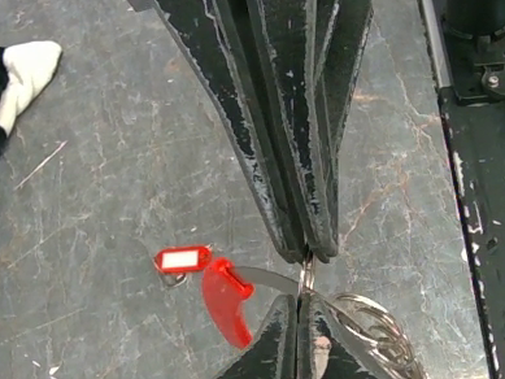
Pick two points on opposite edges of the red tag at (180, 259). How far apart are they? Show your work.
Physical size ≈ 4.7 cm
Edge pixels: (154, 262), (210, 257)
Size in the image = √((210 - 154)² + (262 - 257)²) = 56 px
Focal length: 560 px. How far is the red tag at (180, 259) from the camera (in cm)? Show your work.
Distance from the camera = focal length × physical size / size in the image = 560 × 4.7 / 56 = 47.0 cm
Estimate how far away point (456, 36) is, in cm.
53.7
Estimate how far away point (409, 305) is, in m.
0.424
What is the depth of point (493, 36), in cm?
52.6
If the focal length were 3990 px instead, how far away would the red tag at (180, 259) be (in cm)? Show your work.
Distance from the camera = focal length × physical size / size in the image = 3990 × 4.7 / 56 = 334.9 cm
